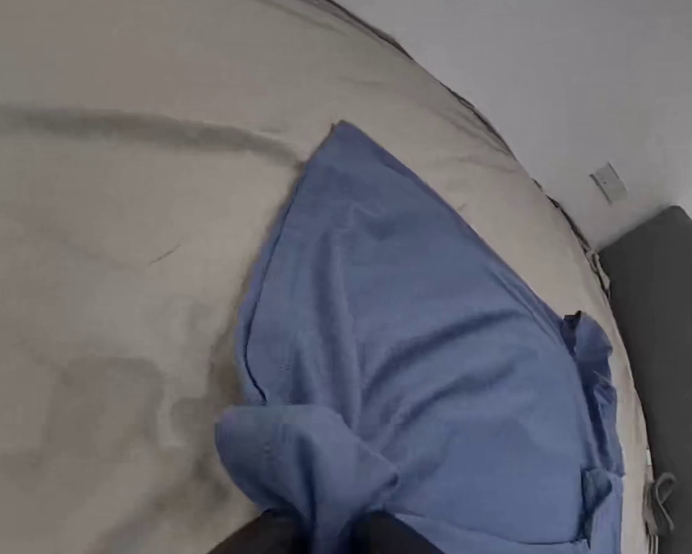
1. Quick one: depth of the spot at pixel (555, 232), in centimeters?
93 centimeters
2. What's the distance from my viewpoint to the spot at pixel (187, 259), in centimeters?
19 centimeters
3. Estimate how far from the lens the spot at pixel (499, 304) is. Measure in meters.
0.37 meters
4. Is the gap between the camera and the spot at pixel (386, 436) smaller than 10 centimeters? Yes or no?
no
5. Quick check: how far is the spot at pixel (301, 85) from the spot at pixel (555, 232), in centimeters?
85 centimeters
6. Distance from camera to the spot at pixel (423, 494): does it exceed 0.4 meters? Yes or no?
no
